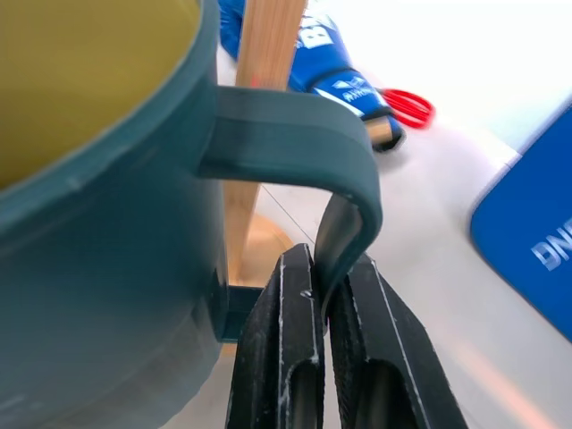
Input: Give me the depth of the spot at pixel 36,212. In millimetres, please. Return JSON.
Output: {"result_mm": 38}
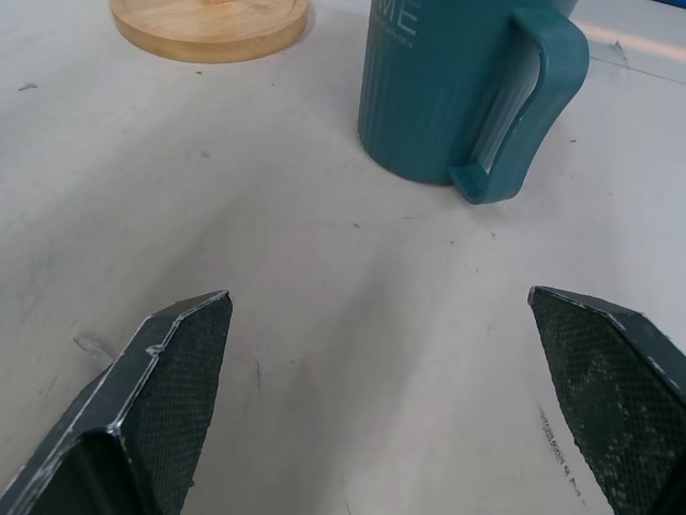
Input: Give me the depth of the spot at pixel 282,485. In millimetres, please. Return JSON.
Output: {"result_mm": 112}
